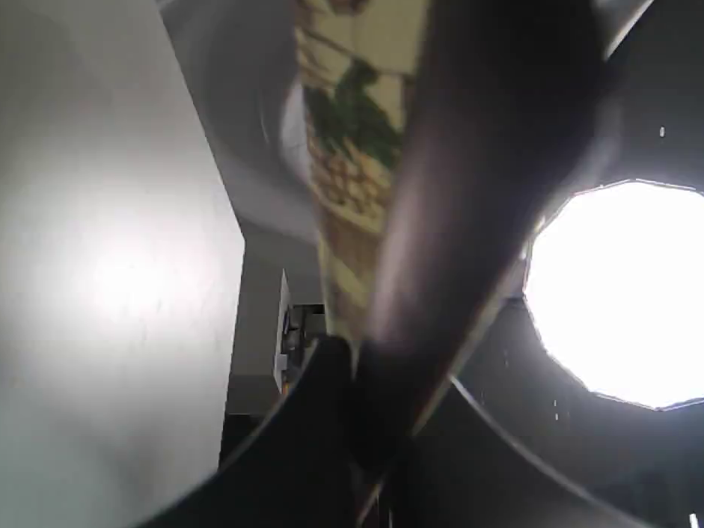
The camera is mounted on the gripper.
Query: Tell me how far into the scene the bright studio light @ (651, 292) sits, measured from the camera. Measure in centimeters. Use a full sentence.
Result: The estimated depth of the bright studio light @ (651, 292) from the camera is 260.9 centimeters.
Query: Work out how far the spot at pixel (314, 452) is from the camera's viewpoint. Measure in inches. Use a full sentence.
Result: The distance from the camera to the spot at pixel (314, 452) is 3.1 inches.
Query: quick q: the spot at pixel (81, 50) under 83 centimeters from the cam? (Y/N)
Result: Y
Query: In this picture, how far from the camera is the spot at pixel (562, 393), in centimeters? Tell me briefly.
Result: The spot at pixel (562, 393) sits 548.6 centimeters from the camera.
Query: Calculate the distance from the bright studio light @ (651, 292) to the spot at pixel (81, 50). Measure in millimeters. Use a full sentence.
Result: A string stretched from the bright studio light @ (651, 292) to the spot at pixel (81, 50) would measure 2623 millimeters.
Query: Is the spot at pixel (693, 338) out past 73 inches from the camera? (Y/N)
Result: Y
